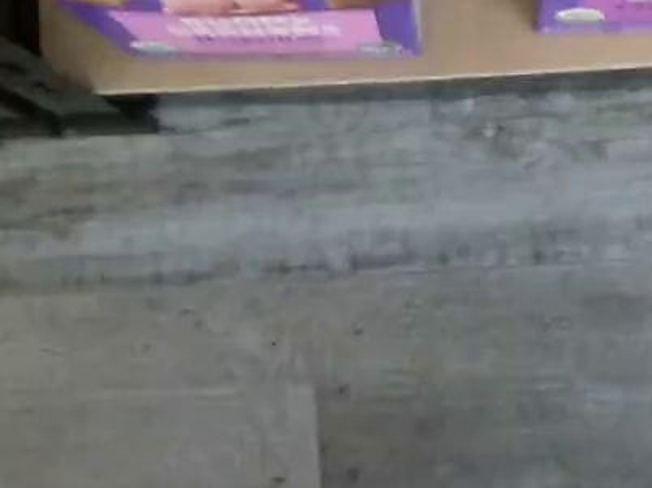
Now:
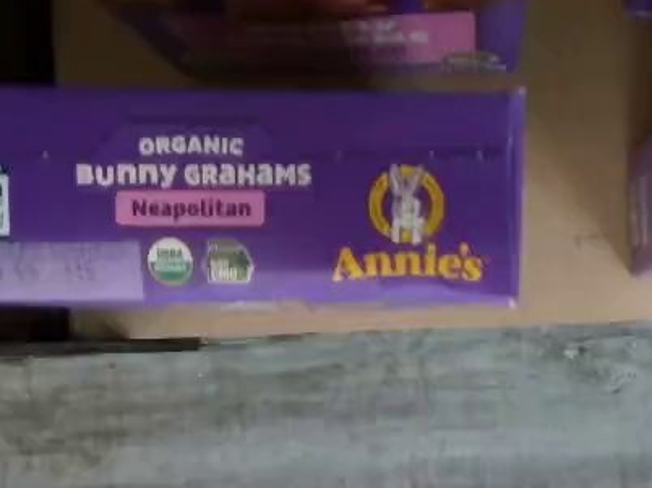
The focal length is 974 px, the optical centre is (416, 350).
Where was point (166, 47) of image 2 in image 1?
out of view
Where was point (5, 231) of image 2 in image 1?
out of view
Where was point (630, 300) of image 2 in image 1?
[531, 53]
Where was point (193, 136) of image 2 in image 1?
out of view
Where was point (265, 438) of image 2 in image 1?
[218, 212]
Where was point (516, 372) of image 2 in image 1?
[441, 150]
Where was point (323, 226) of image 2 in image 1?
out of view
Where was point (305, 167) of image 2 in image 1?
out of view
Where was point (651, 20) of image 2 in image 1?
out of view
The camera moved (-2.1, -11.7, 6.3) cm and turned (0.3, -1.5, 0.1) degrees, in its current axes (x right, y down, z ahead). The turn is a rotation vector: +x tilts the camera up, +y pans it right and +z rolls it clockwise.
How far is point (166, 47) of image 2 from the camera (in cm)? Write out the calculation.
Same point in image 1: out of view, so can't triangulate
Estimated depth ≈ 35.7 cm
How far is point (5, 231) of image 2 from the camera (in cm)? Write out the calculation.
Same point in image 1: out of view, so can't triangulate
Estimated depth ≈ 20.8 cm
